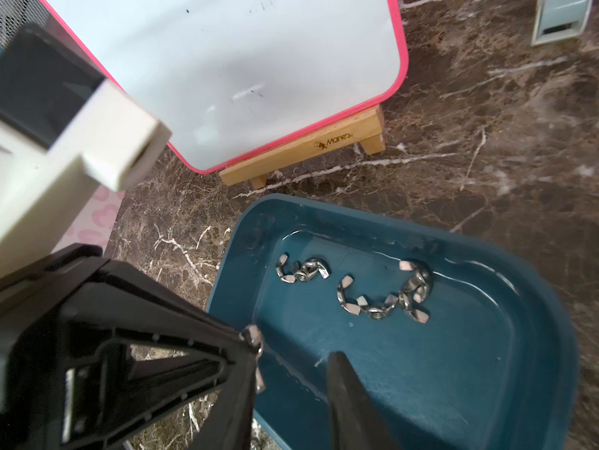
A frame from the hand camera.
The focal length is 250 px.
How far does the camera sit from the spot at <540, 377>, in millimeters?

140 mm

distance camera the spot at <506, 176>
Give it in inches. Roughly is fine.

8 in

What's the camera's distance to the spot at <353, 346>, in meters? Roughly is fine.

0.23 m

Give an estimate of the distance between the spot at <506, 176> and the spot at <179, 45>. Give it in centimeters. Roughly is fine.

30 cm

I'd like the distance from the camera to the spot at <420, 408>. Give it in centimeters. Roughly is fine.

19 cm

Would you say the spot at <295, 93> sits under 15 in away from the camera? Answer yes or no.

yes

